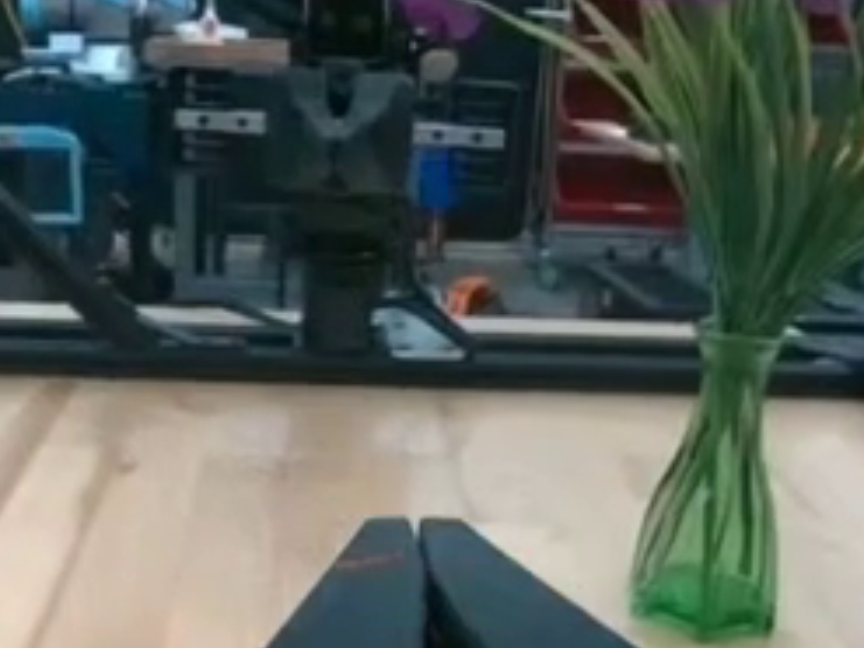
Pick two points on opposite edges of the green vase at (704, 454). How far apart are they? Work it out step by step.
True span ~ 12.6 cm
Opposite edges: (702, 639), (706, 334)
Span in pixels = sqrt((706 - 702)**2 + (639 - 334)**2) = 305 px
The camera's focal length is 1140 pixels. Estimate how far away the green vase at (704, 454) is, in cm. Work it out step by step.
Depth = focal length * true span / span in pixels = 1140 * 12.6 / 305 = 47.1 cm
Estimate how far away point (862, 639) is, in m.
0.474
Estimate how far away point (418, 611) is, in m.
0.084
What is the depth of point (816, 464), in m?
0.662
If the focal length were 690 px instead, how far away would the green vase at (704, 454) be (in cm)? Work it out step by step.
Depth = focal length * true span / span in pixels = 690 * 12.6 / 305 = 28.5 cm
